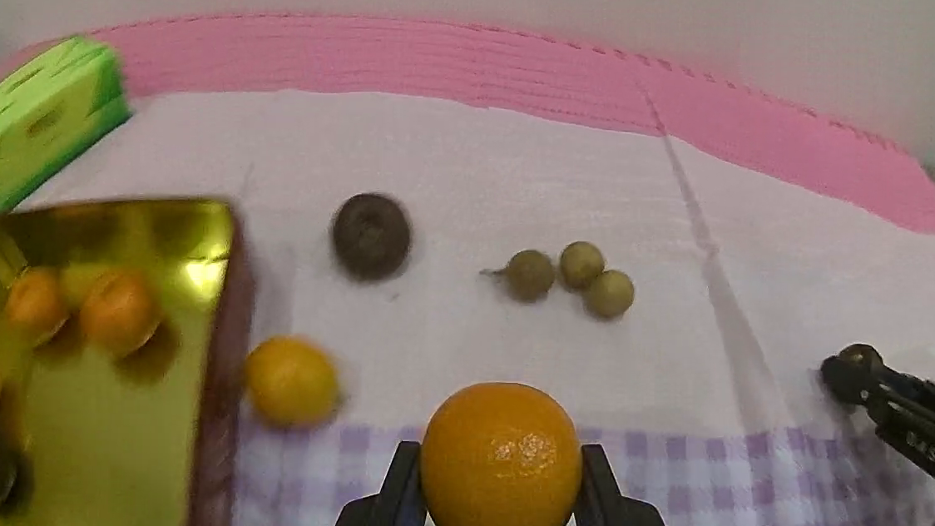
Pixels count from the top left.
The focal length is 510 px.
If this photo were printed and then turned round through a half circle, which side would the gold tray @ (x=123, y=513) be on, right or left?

right

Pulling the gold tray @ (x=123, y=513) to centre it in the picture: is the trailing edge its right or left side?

left

